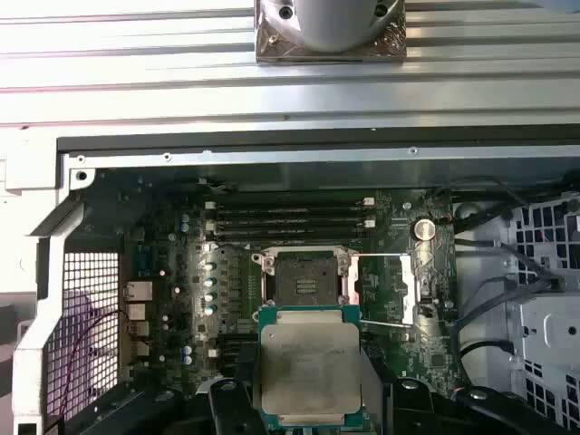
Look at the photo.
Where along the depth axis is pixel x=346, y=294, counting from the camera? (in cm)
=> 33.2 cm or so.
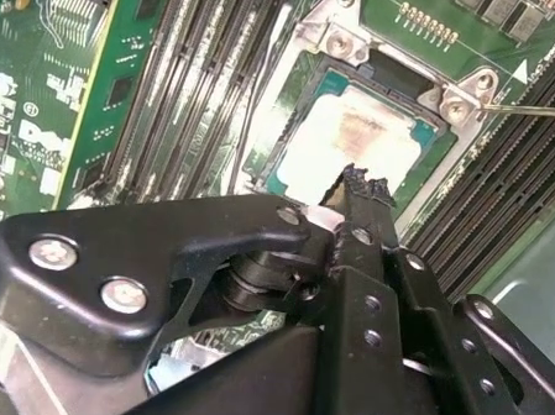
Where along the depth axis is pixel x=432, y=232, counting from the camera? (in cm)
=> 20.0 cm or so.
